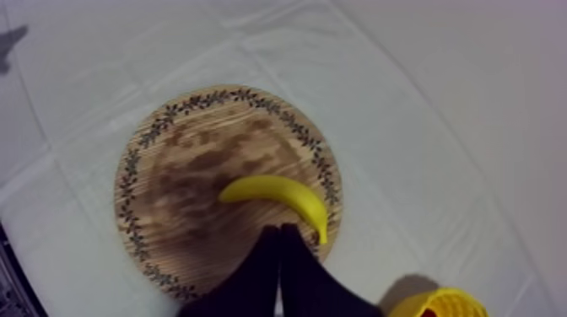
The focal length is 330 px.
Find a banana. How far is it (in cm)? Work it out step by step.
Position in the image: (272, 187)
Edge pixels: (234, 180), (326, 220)
Span in pixels = sqrt((326 - 234)^2 + (220 - 180)^2) = 100 px
Real span: about 12.3 cm
Depth = focal length * real span / span in pixels = 330 * 12.3 / 100 = 40.6 cm
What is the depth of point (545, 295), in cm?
49.0
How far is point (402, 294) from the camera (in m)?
0.433
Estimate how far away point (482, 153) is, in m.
0.505
